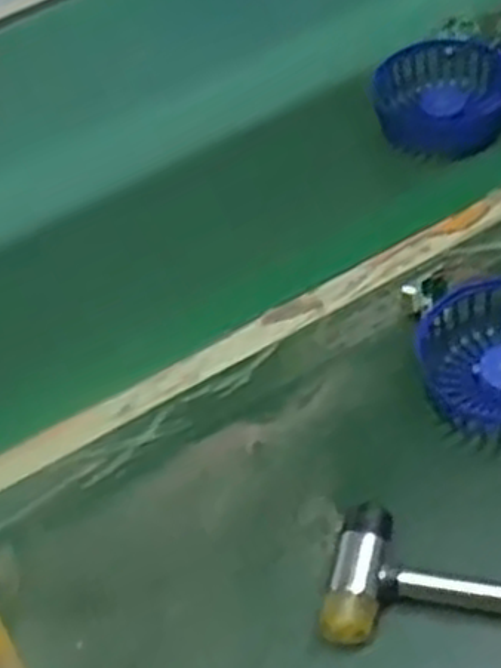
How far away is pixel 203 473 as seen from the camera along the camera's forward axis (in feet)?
1.62

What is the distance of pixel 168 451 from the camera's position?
0.51m

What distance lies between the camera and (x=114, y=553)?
1.557ft

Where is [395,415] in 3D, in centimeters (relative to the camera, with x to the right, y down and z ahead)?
(7.4, 4.2, 50.5)

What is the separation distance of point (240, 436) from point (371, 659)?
13.1 cm

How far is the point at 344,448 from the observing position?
1.628ft

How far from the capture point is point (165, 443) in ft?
1.67

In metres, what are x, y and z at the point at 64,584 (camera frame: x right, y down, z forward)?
(-0.086, 0.117, 0.469)

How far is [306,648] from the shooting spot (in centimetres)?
43.7

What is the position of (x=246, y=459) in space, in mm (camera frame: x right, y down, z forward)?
(-1, 63, 496)

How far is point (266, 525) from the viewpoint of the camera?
47.3cm

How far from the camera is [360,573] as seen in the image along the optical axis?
0.42m

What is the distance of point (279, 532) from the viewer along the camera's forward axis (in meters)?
0.47
